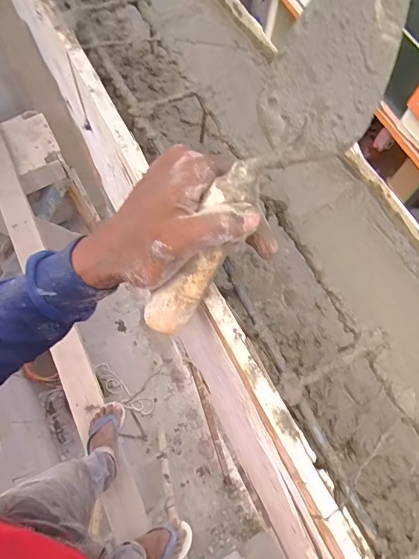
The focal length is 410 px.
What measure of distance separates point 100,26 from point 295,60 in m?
0.408

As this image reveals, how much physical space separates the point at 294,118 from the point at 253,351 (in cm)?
16.1

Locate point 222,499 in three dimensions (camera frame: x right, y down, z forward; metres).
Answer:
(0.075, 1.287, 2.411)

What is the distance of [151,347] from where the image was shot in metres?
2.704

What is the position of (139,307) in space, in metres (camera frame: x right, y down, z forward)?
(-0.489, 0.188, 2.802)

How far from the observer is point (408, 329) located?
0.415 metres

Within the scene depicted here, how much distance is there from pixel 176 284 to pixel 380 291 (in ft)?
0.835

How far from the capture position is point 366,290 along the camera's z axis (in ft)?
1.408

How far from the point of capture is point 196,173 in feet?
0.851

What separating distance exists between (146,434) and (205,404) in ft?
2.688

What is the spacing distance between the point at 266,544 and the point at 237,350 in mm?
2433

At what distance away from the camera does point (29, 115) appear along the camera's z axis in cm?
190.4

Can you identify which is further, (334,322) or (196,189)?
(334,322)

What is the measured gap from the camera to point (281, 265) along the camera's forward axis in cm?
42.4

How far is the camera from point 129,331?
9.107 feet

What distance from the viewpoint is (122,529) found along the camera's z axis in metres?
1.376

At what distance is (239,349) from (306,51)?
0.202 m

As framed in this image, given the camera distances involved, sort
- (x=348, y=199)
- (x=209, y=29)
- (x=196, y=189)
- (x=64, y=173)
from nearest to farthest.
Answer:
(x=196, y=189) < (x=348, y=199) < (x=209, y=29) < (x=64, y=173)

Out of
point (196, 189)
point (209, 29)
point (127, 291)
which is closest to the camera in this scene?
point (196, 189)

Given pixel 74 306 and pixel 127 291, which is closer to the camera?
pixel 74 306

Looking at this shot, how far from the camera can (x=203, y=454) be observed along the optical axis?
8.148ft

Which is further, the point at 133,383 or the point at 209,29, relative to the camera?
the point at 133,383

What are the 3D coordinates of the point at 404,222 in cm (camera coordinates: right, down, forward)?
(20.7, -6.0, 43.7)
